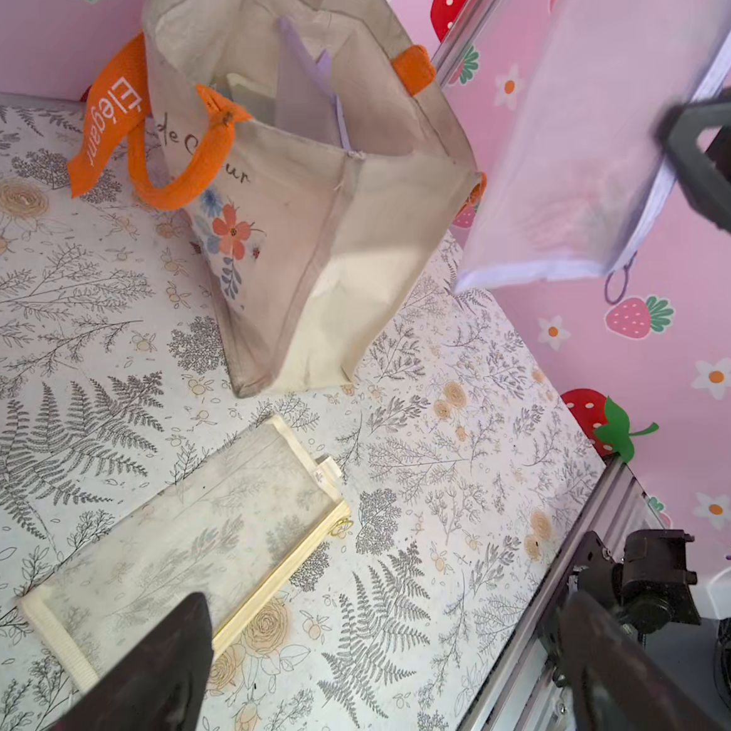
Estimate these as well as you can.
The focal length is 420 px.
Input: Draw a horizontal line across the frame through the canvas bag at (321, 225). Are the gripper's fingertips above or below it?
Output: below
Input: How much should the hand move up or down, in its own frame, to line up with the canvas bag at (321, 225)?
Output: up by 38 mm
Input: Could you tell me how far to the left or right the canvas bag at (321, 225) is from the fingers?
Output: left by 50 mm
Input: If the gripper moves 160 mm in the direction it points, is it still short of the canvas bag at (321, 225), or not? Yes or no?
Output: yes
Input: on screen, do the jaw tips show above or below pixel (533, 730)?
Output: above
